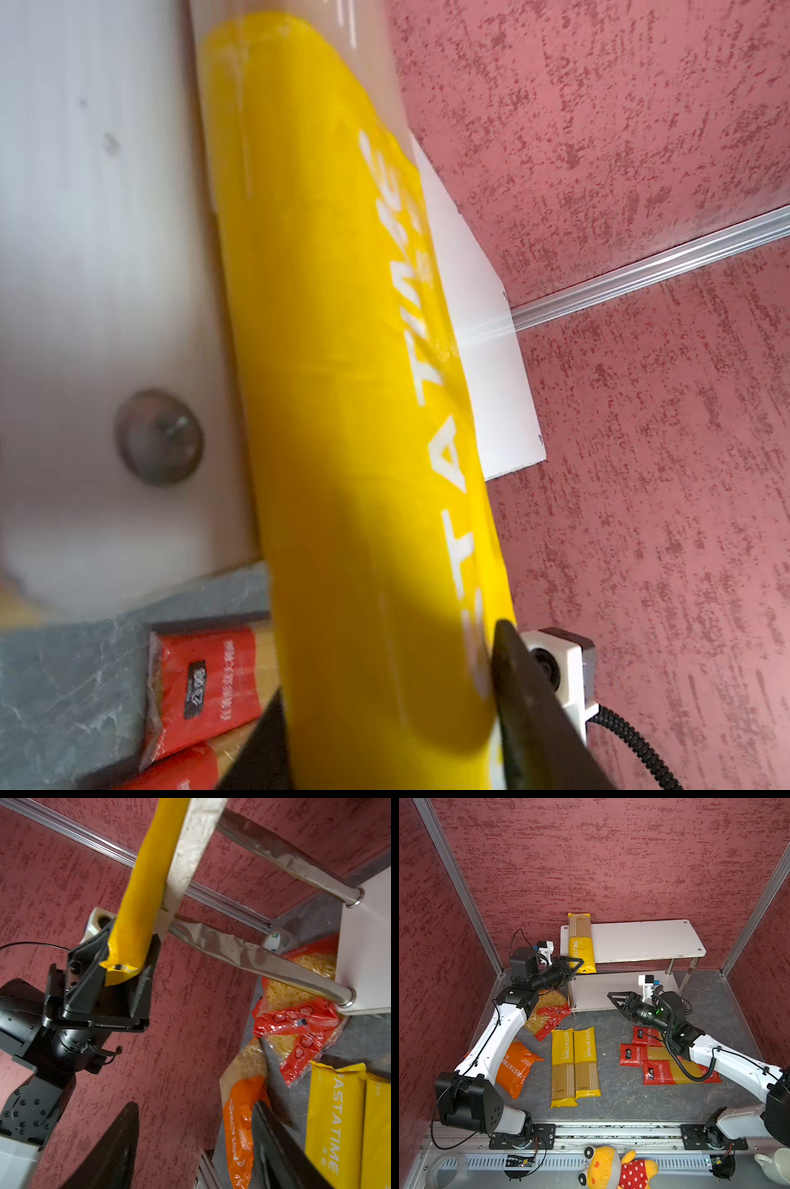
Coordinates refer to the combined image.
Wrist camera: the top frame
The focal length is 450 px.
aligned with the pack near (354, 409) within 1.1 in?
no
